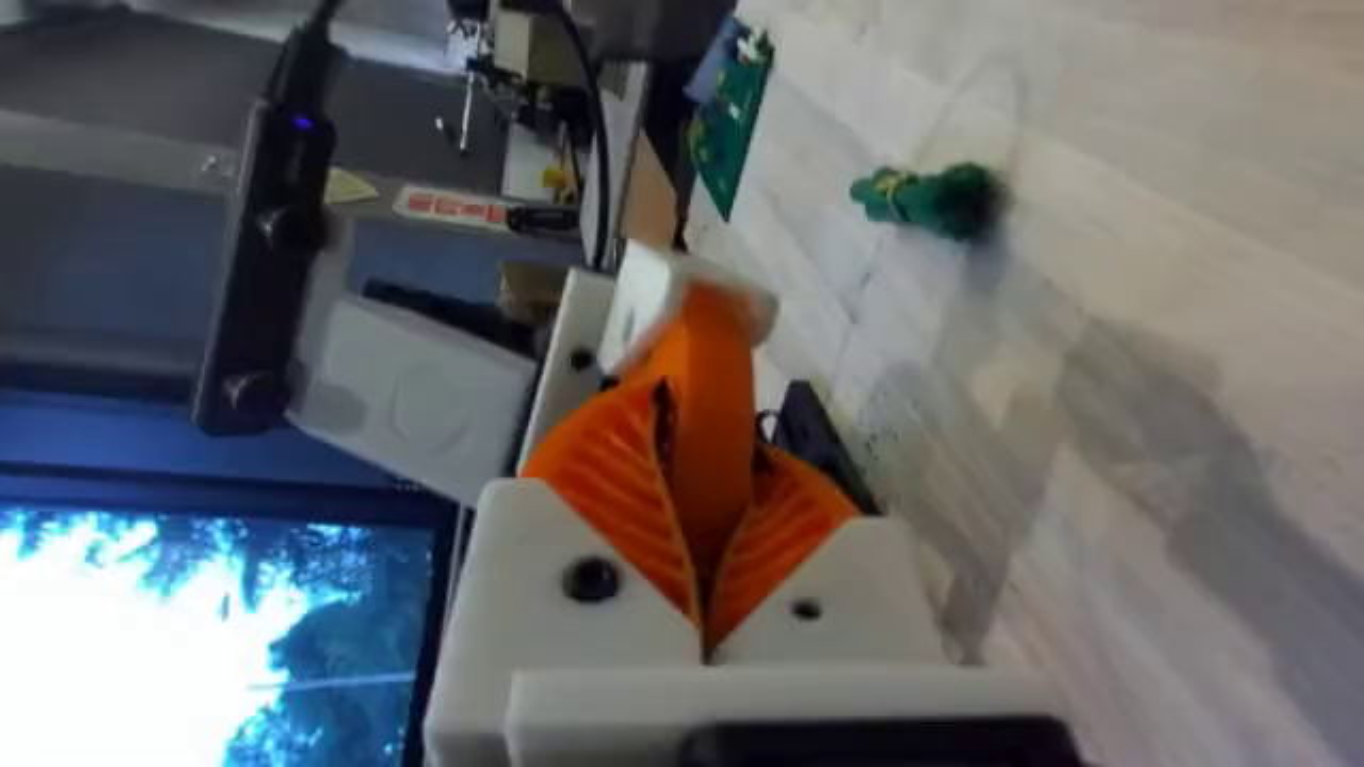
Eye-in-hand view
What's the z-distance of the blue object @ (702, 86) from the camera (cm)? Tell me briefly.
Maybe 105.8 cm.
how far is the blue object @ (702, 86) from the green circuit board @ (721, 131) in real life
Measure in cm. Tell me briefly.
approx 34.1 cm
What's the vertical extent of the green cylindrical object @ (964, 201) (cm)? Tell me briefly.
It's 2.3 cm tall.
